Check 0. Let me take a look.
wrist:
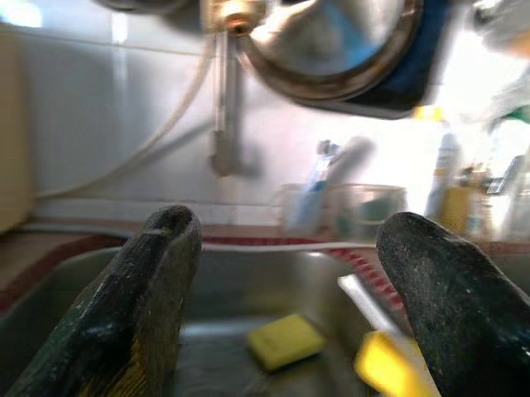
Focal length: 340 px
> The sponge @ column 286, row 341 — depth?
49.2 centimeters
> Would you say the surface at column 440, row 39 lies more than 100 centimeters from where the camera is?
no
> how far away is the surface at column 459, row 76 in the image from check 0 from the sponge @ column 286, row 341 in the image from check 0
55.7 centimeters
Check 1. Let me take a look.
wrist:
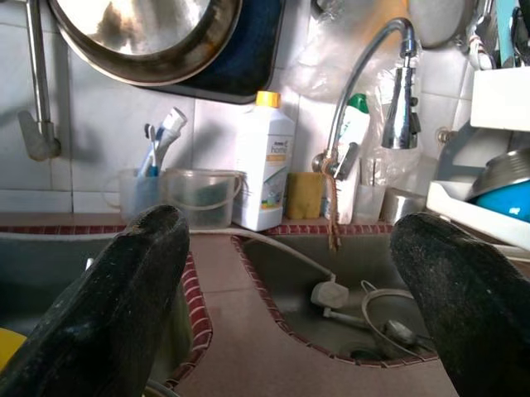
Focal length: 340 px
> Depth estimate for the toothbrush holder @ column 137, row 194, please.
52.1 centimeters
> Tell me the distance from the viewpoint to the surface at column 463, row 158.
76.9 centimeters
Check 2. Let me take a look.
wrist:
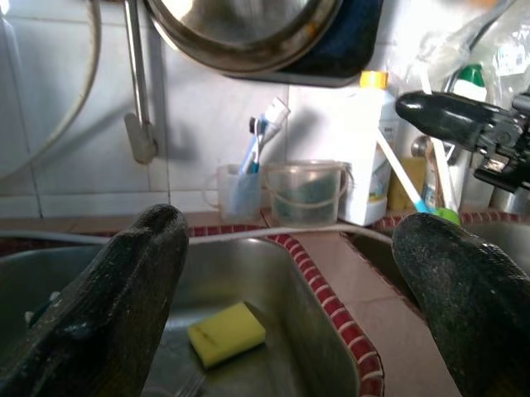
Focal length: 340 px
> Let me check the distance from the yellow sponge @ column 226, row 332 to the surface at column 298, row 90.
38.6 centimeters
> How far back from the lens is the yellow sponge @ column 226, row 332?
47.0 centimeters
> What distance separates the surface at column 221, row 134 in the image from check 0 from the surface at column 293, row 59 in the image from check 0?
15.3 centimeters
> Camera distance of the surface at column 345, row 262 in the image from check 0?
49.7 centimeters
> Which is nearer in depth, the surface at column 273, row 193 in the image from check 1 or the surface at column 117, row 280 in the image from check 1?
the surface at column 117, row 280 in the image from check 1
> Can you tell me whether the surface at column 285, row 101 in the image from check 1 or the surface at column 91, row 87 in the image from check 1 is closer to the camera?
the surface at column 91, row 87 in the image from check 1
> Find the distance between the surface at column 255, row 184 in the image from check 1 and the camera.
54.9 centimeters
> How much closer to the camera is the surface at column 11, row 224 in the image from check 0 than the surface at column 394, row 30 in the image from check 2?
11.3 centimeters
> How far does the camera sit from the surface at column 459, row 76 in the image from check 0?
60.8 centimeters
